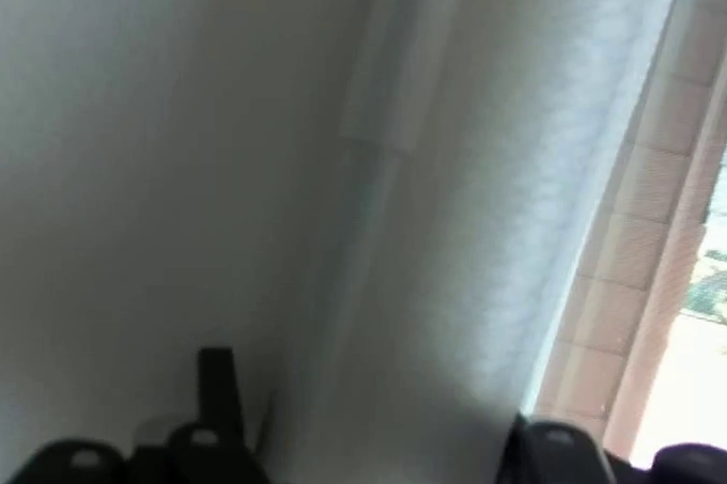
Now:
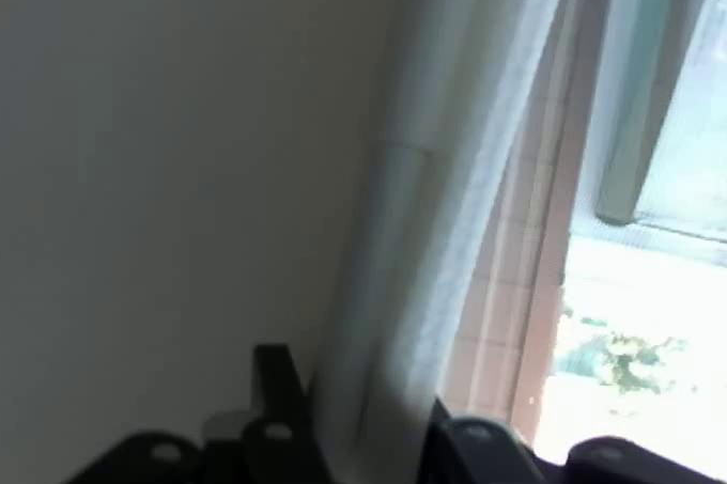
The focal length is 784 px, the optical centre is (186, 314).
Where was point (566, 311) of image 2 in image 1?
[705, 253]
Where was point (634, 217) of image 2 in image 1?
out of view
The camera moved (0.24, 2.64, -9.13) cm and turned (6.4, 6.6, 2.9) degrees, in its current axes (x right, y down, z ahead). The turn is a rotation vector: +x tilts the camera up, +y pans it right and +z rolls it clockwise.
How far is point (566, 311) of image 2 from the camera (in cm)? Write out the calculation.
Match in image 1: (705, 253)
Lens distortion: small
With the camera's turn undone = (705, 253) rotated by (-6.4, -6.6, -2.9) degrees = (581, 320)
Disparity in x = 581 - 566 = 15 px
Pixels from centre = 581 - 186 = 395 px
Depth = (focal length * move right - pixels from centre * move ahead) / disparity = (784 * 0.24 - 395 * (-9.13)) / 15 = (188.16 - (-3606.35)) / 15 = 3794.51 / 15 = 253.0 cm
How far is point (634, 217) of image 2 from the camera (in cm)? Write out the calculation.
Match in image 1: out of view, so can't triangulate
Depth ~ 242.6 cm
